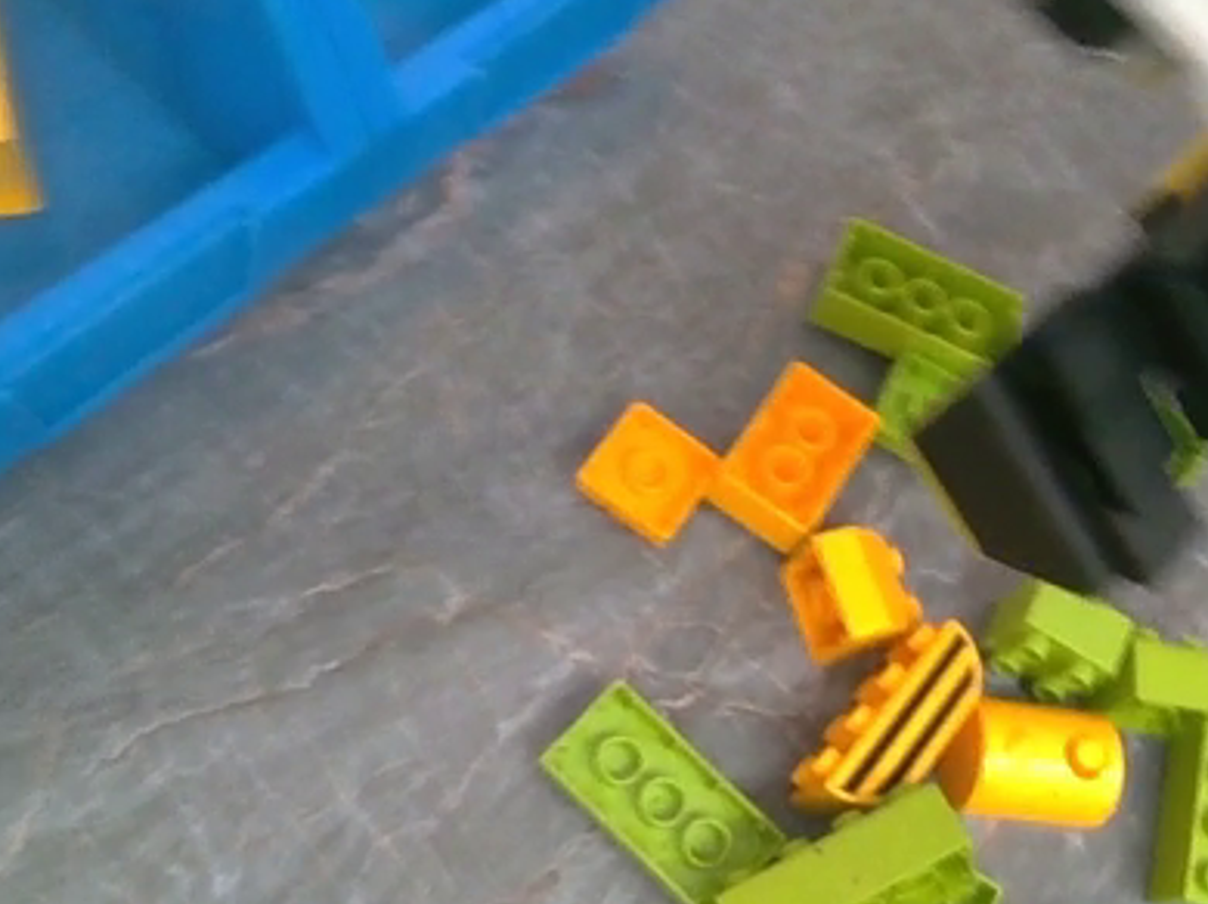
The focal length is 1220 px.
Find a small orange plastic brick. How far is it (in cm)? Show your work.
Pixel: (782, 475)
Endpoints: (747, 528), (840, 389)
Size in pixels = sqrt((840 - 747)^2 + (528 - 389)^2) = 167 px
Real size: about 5.2 cm
Distance = focal length * real size / size in pixels = 1220 * 5.2 / 167 = 38.0 cm
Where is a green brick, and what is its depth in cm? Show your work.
Pixel: (624, 763)
Endpoints: (624, 843), (705, 759)
Size in pixels = sqrt((705 - 624)^2 + (843 - 759)^2) = 117 px
Real size: about 3.2 cm
Distance = focal length * real size / size in pixels = 1220 * 3.2 / 117 = 33.4 cm
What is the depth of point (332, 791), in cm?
31.8
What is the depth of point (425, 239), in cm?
37.9
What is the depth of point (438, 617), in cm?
34.1
